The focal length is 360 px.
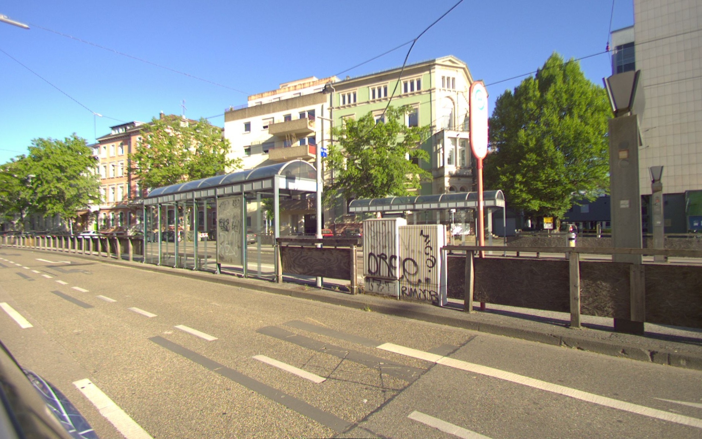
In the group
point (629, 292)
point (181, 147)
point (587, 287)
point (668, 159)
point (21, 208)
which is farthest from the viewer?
point (21, 208)

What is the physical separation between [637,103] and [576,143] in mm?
25676

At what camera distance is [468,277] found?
5858mm

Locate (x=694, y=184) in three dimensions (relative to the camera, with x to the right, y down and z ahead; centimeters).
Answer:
(2764, -260, 2892)

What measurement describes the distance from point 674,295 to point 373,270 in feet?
13.9

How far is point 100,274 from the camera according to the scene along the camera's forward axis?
1196 centimetres

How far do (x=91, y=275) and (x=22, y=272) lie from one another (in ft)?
11.1

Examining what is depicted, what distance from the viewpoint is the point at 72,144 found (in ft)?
177

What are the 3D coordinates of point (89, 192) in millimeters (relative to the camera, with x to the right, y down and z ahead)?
(-36135, -3453, 51365)

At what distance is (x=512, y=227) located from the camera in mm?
47065

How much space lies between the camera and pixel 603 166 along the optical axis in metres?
28.4

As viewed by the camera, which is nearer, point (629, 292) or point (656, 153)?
point (629, 292)

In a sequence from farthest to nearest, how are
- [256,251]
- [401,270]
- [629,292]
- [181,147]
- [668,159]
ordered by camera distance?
[181,147] → [668,159] → [256,251] → [401,270] → [629,292]

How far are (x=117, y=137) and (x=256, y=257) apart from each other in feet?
190

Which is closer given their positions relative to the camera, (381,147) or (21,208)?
(381,147)

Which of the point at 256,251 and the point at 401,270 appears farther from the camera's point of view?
the point at 256,251

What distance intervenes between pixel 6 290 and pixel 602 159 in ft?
106

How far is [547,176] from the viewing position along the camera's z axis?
26.0 meters

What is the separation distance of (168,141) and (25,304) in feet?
128

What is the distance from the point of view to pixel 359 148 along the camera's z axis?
3060 cm

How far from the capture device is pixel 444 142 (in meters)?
31.8

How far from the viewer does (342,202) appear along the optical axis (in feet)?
123

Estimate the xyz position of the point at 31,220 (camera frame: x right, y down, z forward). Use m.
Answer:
(-59.70, 0.49, 69.37)
